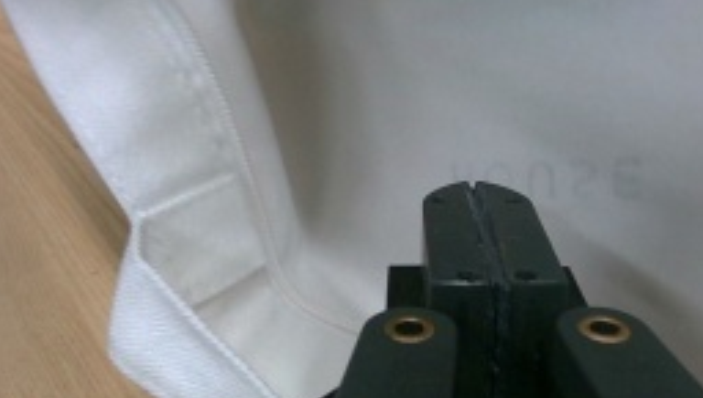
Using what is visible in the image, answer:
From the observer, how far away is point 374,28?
186 millimetres

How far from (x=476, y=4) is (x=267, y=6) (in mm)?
76

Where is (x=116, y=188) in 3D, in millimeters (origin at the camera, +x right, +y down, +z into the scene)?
(-50, -2, 136)

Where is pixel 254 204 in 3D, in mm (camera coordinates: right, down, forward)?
(-23, 1, 151)

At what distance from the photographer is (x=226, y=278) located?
0.478 feet

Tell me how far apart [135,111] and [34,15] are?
0.117 feet

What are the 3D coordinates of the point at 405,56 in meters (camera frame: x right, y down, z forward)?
(0.017, -0.043, 0.180)

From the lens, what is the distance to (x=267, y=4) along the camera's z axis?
20.7cm

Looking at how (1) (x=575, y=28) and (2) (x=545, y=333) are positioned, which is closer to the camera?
(2) (x=545, y=333)

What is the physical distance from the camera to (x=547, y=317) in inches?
3.02

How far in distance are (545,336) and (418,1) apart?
12.8 cm

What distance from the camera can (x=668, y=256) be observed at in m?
0.134

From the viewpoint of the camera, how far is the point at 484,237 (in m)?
0.091

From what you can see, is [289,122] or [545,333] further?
[289,122]

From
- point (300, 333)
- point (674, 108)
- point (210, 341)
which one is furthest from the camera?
point (300, 333)

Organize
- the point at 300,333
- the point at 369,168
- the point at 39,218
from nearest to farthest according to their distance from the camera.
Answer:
1. the point at 300,333
2. the point at 369,168
3. the point at 39,218

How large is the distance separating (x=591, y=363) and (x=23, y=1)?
0.493ft

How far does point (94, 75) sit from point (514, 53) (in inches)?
4.17

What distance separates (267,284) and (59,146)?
0.126 m

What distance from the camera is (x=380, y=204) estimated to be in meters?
0.176

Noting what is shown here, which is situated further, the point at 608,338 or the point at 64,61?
the point at 64,61

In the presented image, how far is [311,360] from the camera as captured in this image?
150mm

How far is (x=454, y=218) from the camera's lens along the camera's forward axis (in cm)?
9.9
